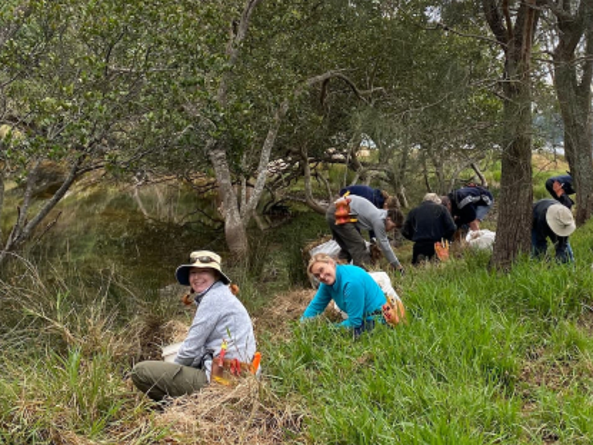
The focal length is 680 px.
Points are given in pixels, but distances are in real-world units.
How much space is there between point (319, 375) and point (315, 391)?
0.27 m

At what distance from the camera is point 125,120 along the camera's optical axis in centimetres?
790

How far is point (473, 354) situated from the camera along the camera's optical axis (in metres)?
4.43

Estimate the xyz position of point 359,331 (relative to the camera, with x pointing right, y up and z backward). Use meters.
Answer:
(0.49, -0.83, -5.24)

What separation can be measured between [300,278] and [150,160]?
273 cm

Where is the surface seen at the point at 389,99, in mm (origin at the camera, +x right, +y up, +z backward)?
(1594, 2097, -11534)

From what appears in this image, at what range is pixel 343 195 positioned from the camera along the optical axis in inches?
391

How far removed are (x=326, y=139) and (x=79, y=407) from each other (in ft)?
33.5

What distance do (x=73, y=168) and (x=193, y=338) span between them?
395cm

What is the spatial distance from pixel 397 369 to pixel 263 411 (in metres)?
0.85

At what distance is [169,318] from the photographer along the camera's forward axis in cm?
675

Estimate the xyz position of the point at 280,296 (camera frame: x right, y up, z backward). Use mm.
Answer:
(-169, -866, -8046)

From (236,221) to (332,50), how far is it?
327 centimetres

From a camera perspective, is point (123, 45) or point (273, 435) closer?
point (273, 435)

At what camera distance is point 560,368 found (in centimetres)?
441

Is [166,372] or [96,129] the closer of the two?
[166,372]

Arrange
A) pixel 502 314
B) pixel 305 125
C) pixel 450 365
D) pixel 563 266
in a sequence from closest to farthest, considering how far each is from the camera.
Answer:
pixel 450 365, pixel 502 314, pixel 563 266, pixel 305 125

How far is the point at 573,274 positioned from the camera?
239 inches

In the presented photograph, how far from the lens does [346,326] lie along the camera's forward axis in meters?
5.21

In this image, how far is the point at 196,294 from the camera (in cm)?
461

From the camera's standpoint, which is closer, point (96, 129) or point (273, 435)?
point (273, 435)

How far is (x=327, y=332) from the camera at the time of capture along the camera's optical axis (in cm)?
522

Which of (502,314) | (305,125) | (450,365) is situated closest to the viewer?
(450,365)
